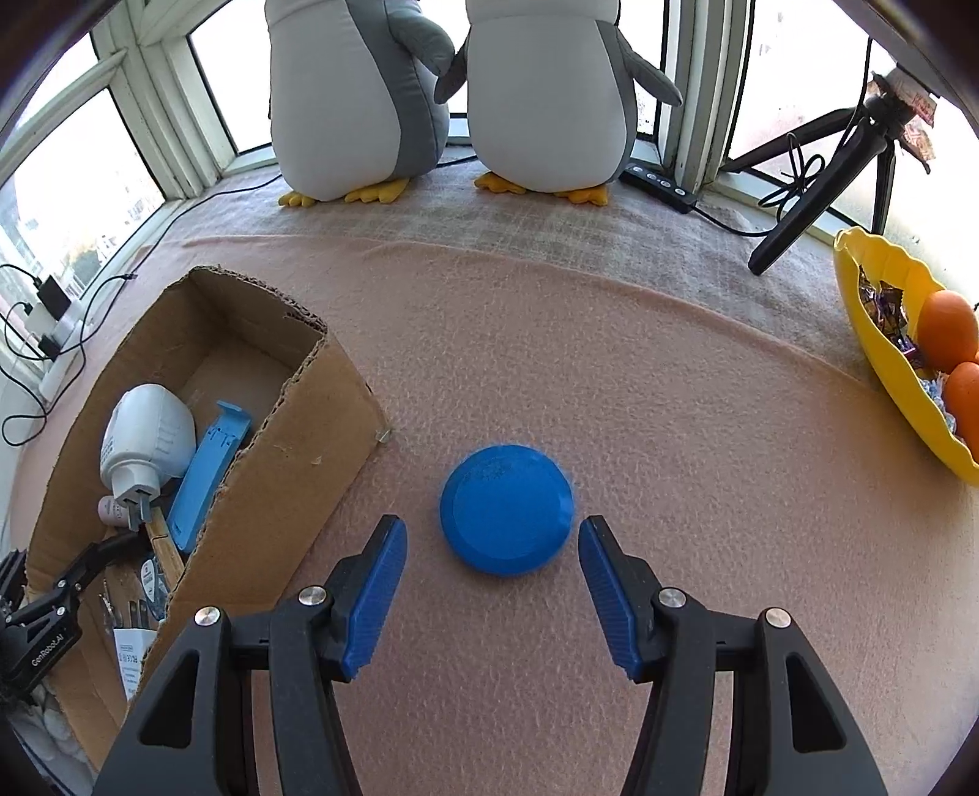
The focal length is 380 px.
Reading the photo right to left like a line of Arabic text, do you come to the cardboard box located at column 219, row 335 before or after the photo's centre?
[A] before
[B] after
B
Would the cardboard box located at column 219, row 335 sit on the left once the photo is rotated through 180 degrees?
[A] no
[B] yes
A
